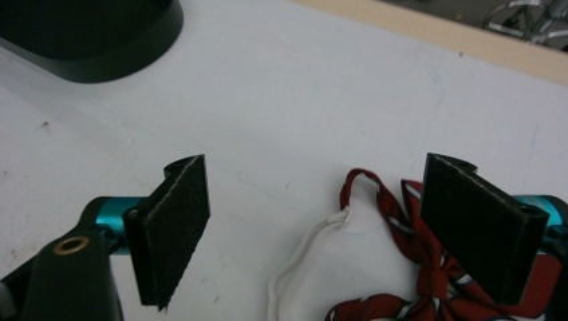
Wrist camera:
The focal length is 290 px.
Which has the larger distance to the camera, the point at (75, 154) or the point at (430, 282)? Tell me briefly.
The point at (75, 154), by depth.

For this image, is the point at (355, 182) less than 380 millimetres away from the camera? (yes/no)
yes

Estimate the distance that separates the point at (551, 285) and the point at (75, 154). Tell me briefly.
That's roughly 346 millimetres.

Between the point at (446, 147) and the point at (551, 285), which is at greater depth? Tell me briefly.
The point at (446, 147) lies farther out.

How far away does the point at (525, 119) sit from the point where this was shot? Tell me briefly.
About 233 millimetres.

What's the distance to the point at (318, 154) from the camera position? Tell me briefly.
230 millimetres, roughly.

